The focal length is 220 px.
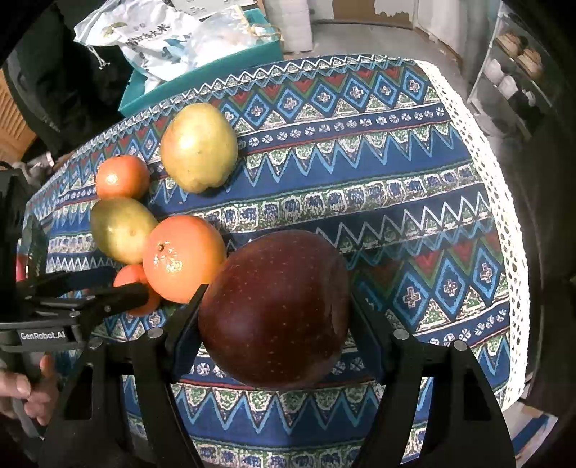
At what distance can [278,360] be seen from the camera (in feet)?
0.214

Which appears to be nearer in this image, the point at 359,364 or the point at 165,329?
the point at 165,329

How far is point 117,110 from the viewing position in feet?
1.655

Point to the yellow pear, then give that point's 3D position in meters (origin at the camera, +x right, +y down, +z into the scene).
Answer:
(198, 148), at (-0.063, -0.066, 0.157)

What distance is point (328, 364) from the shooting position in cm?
7.5

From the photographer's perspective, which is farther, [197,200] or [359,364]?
[197,200]

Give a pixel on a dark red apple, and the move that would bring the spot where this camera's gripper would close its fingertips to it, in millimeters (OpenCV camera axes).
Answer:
(275, 310), offset (-2, -13, -64)

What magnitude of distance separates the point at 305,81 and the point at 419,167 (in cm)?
15.3

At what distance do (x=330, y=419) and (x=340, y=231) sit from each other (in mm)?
144

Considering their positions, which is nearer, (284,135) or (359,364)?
(359,364)

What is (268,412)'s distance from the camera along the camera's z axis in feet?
0.403

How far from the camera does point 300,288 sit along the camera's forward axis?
0.069 meters

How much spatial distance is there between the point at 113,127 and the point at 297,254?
1.179 ft

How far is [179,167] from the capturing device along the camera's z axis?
0.534 feet

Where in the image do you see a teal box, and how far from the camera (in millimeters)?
(202,76), 316 millimeters

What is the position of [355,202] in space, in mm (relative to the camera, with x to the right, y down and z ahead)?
(62, -24, 170)

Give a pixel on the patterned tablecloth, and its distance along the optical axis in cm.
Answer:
[378,173], 17.2 cm

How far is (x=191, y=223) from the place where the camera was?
0.478 feet

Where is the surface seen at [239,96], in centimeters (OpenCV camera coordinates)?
(-4.4, -15.6, 21.8)

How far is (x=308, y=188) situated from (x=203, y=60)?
37.4cm

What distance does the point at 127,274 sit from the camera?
150 mm
